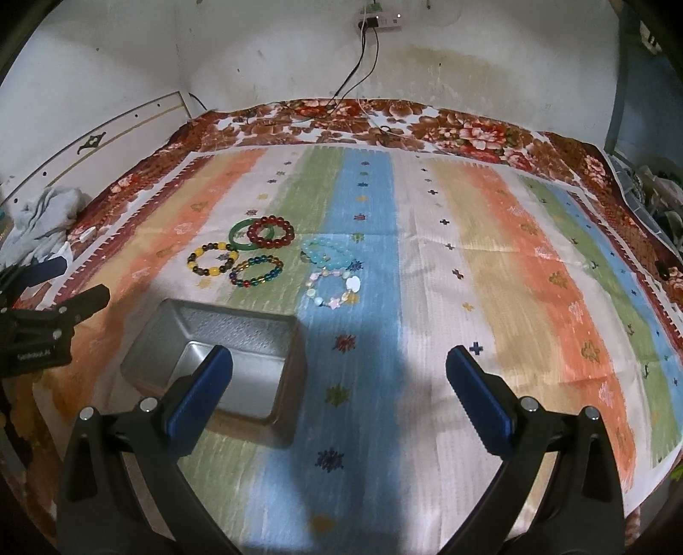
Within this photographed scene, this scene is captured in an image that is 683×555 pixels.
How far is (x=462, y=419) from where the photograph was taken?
19.2 centimetres

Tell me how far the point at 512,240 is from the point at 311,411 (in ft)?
1.350

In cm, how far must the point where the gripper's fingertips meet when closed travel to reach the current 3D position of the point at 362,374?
11.9

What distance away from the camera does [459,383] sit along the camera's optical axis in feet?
0.303

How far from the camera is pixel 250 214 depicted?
17.31 inches

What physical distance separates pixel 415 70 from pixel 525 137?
0.506m

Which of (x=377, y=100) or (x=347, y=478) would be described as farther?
(x=377, y=100)

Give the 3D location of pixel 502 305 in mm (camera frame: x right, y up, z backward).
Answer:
(206, -37, -290)

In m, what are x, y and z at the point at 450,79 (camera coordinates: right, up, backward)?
(0.441, 0.798, -0.772)

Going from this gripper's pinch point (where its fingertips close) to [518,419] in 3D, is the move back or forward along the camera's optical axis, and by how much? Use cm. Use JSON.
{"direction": "back", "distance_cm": 7.2}

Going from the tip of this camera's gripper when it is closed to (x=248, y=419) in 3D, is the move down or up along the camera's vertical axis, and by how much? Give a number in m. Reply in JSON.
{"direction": "down", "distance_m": 0.054}

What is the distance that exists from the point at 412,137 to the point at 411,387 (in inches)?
31.55

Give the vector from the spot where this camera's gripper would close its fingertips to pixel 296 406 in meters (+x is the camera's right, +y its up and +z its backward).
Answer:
(-0.039, -0.072, -0.068)

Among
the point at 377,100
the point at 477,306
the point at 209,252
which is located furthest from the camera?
the point at 377,100

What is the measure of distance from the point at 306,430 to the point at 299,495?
5.9cm

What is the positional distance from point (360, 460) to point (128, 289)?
38.6 centimetres

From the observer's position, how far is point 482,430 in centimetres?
6.9

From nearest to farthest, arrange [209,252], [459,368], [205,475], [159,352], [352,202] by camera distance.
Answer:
[459,368]
[205,475]
[159,352]
[209,252]
[352,202]

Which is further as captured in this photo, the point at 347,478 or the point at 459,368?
the point at 347,478

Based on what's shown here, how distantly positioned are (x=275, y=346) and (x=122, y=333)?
0.736ft

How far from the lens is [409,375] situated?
0.231 meters

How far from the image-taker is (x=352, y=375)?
23.4 cm

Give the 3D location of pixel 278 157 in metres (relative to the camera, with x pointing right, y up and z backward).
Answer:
(-0.169, 0.318, -0.637)

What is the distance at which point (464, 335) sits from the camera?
0.261 metres

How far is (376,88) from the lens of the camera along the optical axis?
0.877 m

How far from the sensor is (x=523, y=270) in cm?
33.5

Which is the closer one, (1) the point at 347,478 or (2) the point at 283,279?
(1) the point at 347,478
